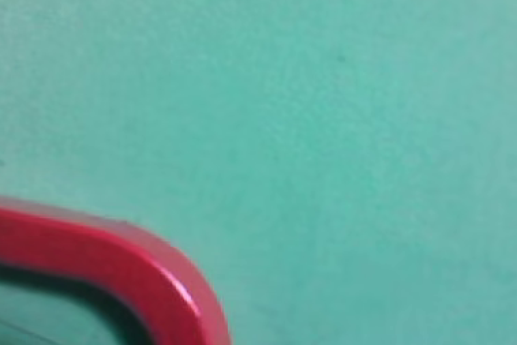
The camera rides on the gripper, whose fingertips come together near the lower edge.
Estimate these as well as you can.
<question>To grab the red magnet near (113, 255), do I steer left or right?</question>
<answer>left</answer>
